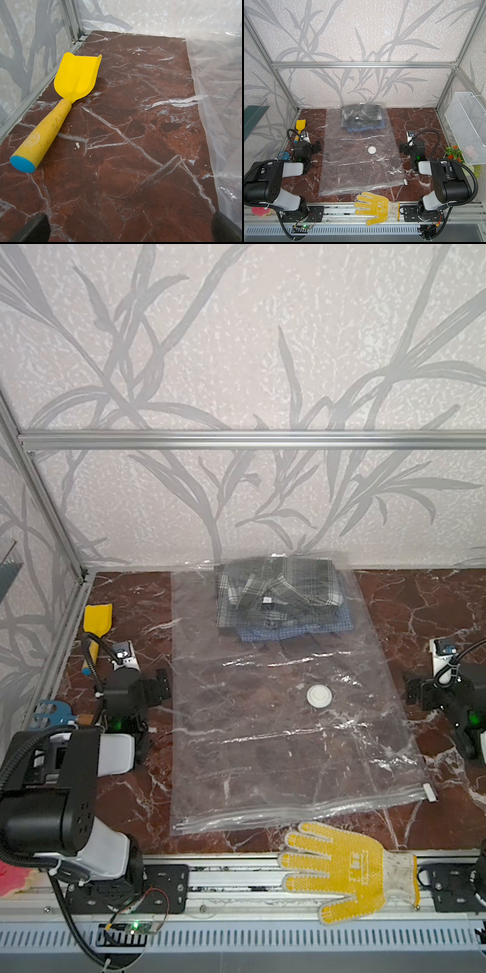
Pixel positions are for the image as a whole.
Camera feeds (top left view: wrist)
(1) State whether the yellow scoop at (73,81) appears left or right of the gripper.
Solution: Left
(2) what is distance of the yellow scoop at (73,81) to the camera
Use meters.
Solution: Around 0.255 m
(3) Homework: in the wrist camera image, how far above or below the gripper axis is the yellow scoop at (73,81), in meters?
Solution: Up: 0.030 m
